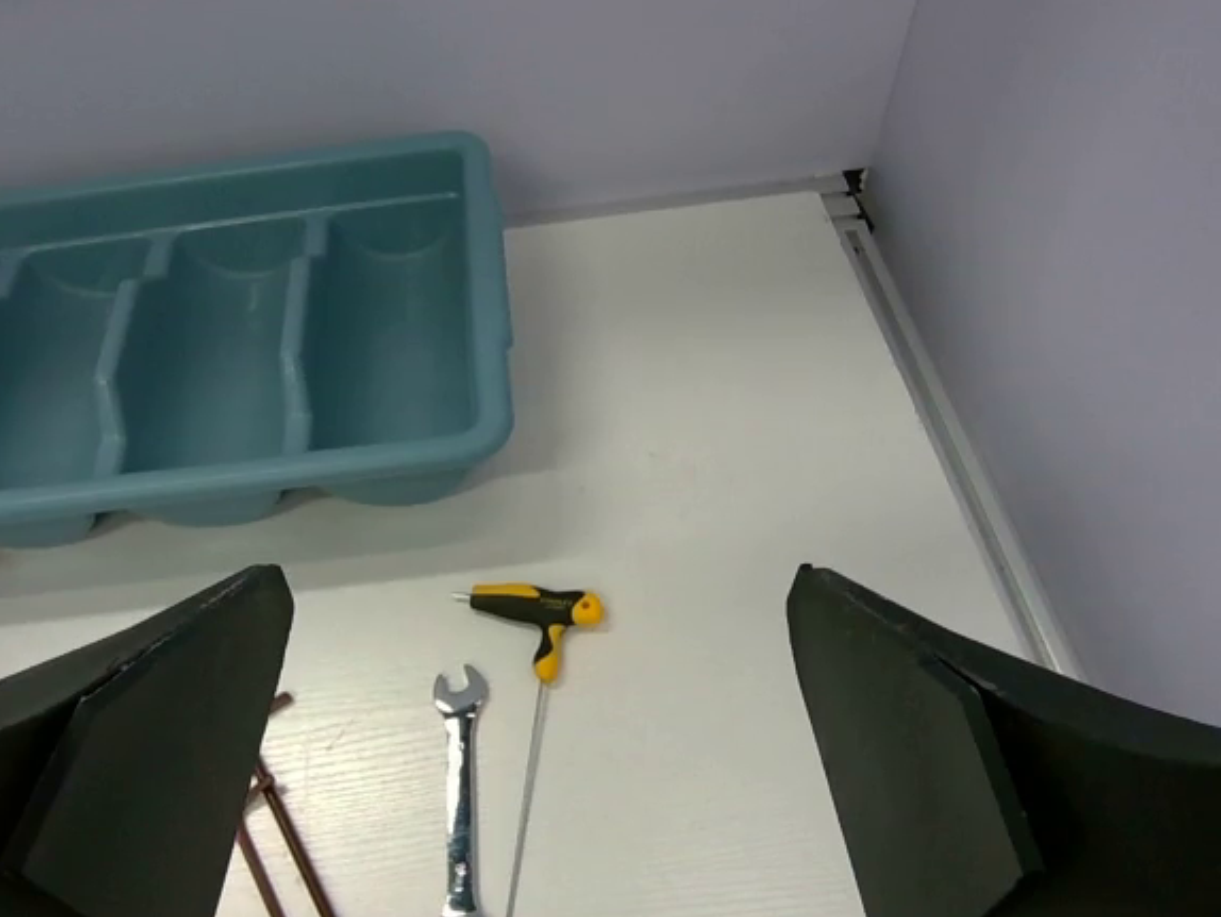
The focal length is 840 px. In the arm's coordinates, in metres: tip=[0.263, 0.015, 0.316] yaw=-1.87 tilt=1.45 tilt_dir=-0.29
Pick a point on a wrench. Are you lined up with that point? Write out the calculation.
Wrench: at (462, 832)
Going straight down, the gripper lands at: (591, 869)
Error right in the picture ≈ -0.066 m
Error up in the picture ≈ 0.017 m
Picture right, in the arm's axes = (cos(yaw), sin(yaw)) = (cos(-1.87), sin(-1.87)) = (-0.295, -0.956)
Picture up, in the arm's axes = (-sin(yaw), cos(yaw)) = (0.956, -0.295)
Move = error right * picture right + error up * picture up = -0.066 * (-0.295, -0.956) + 0.017 * (0.956, -0.295) = (0.036, 0.058) m
Goal = tip + move = (0.263, 0.015) + (0.036, 0.058) = (0.299, 0.073) m
Length of the move = sqrt(0.036^2 + 0.058^2) = 0.068 m
Lined up (within 0.02 m)? 0.068 >= 0.02, so no
